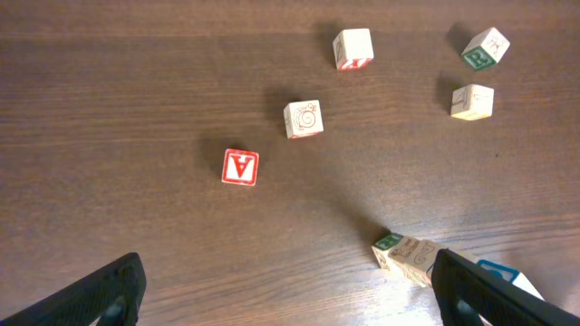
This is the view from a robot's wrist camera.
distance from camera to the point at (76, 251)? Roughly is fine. Roughly 26 centimeters.
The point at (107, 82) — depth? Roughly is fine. Roughly 28 centimeters.
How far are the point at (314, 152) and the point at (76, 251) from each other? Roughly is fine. Roughly 24 centimeters.
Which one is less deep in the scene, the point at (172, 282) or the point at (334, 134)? The point at (172, 282).
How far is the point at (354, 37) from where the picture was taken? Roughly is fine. Roughly 30 centimeters.
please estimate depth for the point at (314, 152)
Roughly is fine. Roughly 31 centimeters.
